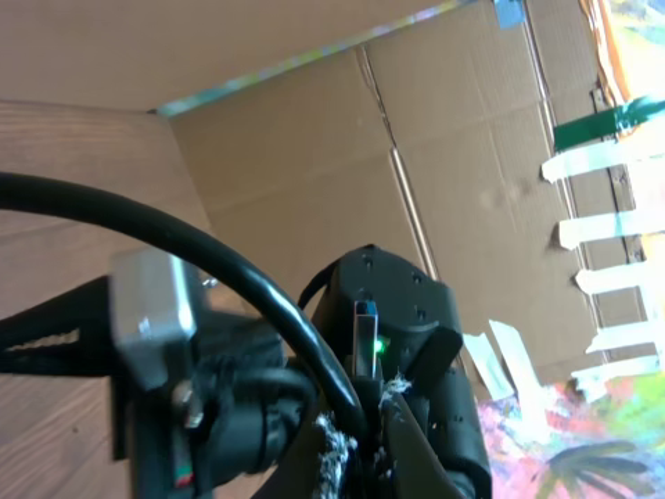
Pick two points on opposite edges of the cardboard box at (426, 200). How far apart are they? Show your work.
Actual size ≈ 64.8 cm
Edges: (368, 43), (476, 333)
Size in pixels = √((476 - 368)² + (333 - 43)²) = 309 px
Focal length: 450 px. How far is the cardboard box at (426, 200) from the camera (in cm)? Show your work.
Distance from the camera = focal length × actual size / size in pixels = 450 × 64.8 / 309 = 94.4 cm
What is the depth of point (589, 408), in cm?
102.4
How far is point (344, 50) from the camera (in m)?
0.89
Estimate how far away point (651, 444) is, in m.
1.03
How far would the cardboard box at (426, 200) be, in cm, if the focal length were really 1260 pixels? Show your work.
Distance from the camera = focal length × actual size / size in pixels = 1260 × 64.8 / 309 = 264.2 cm
